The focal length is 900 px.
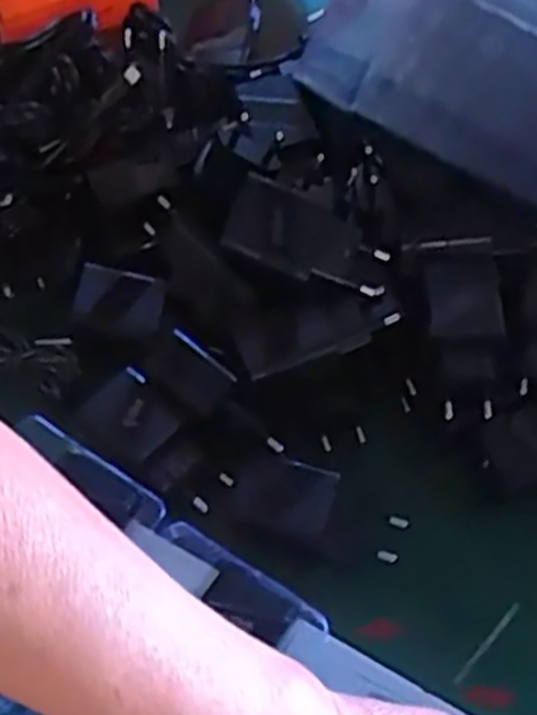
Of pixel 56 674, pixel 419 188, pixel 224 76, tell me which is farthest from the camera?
pixel 224 76

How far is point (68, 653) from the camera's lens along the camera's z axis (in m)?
0.235

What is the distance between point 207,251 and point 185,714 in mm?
280

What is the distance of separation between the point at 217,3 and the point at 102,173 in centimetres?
18.4

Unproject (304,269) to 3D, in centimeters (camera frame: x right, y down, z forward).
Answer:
(1.7, -4.1, 44.8)

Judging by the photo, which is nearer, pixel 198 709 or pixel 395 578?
pixel 198 709

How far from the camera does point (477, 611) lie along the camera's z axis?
1.388 feet

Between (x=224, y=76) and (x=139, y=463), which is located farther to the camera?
(x=224, y=76)

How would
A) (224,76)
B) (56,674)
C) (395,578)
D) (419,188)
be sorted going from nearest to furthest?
(56,674) → (395,578) → (419,188) → (224,76)

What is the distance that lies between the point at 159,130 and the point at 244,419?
167 millimetres

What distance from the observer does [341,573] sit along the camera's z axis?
417 mm

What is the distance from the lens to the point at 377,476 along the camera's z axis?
0.442 meters

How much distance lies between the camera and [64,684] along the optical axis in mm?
237

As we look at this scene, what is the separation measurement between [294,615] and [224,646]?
0.451ft

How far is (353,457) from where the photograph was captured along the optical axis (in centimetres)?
44.7

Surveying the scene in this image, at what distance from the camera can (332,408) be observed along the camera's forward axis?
455 millimetres

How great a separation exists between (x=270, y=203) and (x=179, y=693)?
261mm

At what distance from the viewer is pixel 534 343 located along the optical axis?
1.460 ft

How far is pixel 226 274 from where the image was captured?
18.59 inches

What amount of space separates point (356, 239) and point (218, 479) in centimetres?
13.7

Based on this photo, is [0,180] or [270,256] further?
[0,180]

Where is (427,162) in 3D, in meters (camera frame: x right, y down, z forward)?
(0.081, -0.097, 0.477)

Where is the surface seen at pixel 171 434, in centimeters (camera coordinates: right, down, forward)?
(-4.8, 3.9, 44.5)
